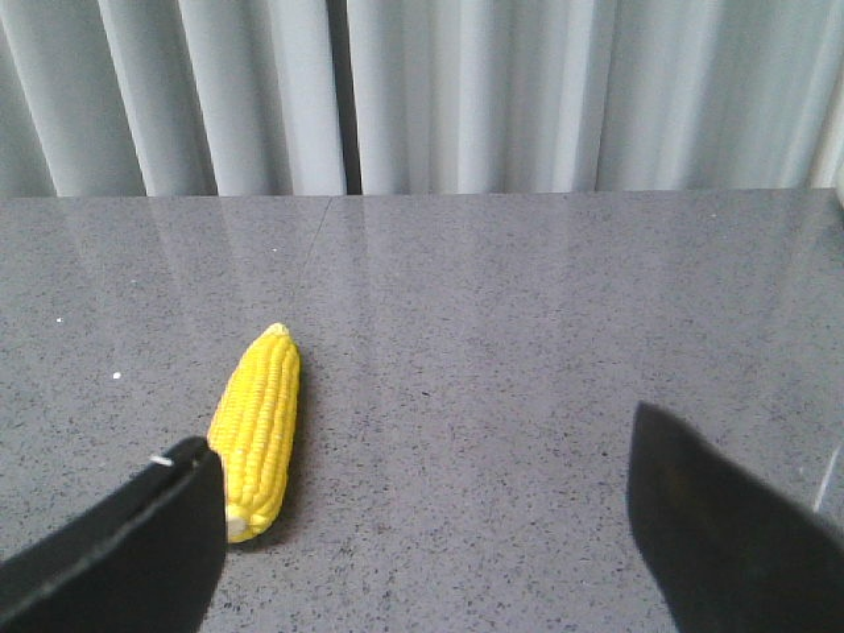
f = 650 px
Input: Jaw opening for the corn (millimeters)?
Output: roughly 46 millimetres
Input: Work out how far the corn is from the camera's viewpoint. In millimeters, please.
Output: Approximately 370 millimetres.
